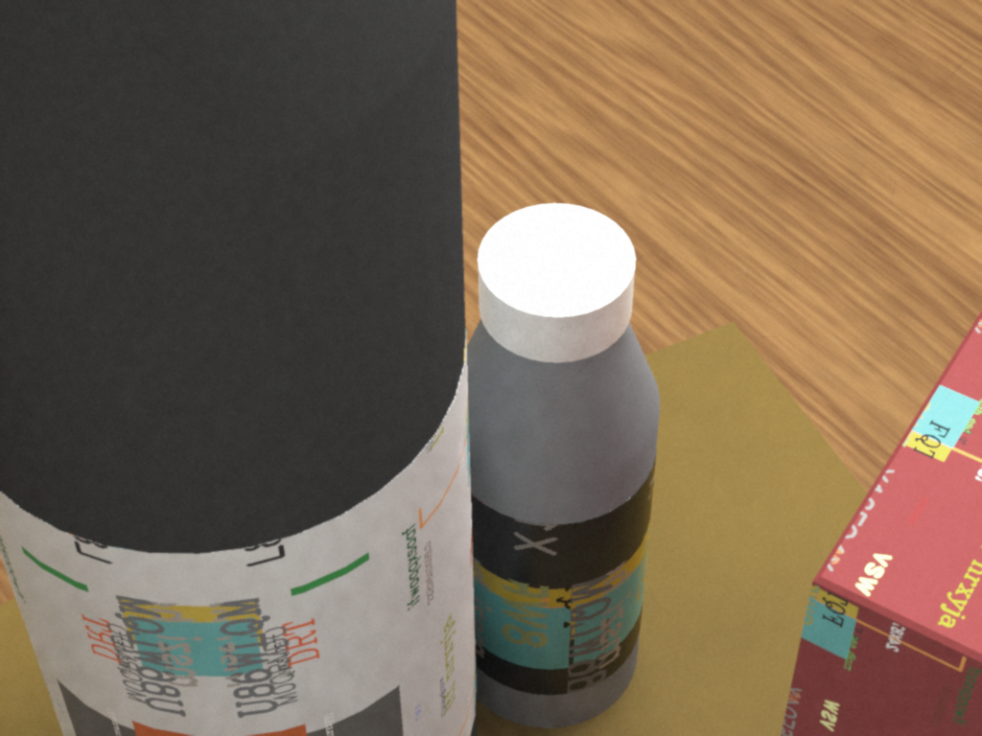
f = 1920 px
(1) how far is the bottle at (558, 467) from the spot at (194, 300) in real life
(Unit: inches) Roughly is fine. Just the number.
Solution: 5
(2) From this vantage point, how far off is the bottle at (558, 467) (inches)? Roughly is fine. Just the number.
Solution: 15
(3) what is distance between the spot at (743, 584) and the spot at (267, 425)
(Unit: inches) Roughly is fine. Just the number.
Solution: 9
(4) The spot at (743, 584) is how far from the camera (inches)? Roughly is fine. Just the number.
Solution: 19
